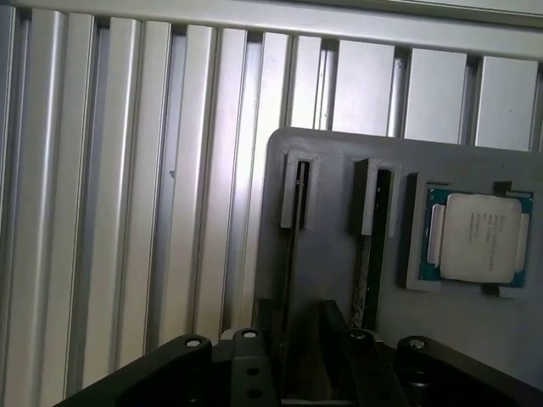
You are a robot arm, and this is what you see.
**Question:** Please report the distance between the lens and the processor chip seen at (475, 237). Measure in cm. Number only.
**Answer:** 16.0

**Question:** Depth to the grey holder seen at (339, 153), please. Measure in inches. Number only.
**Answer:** 6.8

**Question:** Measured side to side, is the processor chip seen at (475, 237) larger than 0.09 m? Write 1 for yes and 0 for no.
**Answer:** 0

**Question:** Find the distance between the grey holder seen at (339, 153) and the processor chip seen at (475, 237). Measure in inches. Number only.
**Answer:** 3.0

